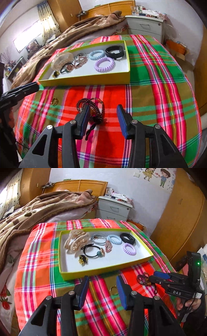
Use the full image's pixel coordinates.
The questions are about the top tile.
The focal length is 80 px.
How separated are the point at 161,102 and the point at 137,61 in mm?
118

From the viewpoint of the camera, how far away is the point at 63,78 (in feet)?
0.535

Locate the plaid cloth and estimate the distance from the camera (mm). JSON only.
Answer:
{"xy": [155, 90], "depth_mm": 127}

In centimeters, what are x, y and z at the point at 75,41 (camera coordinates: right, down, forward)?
(-20.5, -34.3, 51.3)

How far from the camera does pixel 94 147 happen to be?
96 millimetres

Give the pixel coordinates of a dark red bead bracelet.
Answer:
(93, 104)

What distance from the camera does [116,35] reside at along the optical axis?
1.011 ft

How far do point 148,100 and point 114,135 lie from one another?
8.1 cm

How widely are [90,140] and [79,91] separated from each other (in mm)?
102

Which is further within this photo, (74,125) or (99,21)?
(99,21)

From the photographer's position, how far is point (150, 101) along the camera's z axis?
0.393ft

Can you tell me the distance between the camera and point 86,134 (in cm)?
11.1

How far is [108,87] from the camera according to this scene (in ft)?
0.517

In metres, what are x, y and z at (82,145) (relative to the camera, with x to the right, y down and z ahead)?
(-0.034, 0.095, 0.100)

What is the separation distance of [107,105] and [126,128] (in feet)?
0.226

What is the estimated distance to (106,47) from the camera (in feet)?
0.778

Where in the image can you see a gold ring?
(55,101)

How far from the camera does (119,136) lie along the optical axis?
10.0cm

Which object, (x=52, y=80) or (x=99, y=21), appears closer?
(x=52, y=80)

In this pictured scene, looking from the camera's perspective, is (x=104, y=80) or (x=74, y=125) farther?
(x=104, y=80)
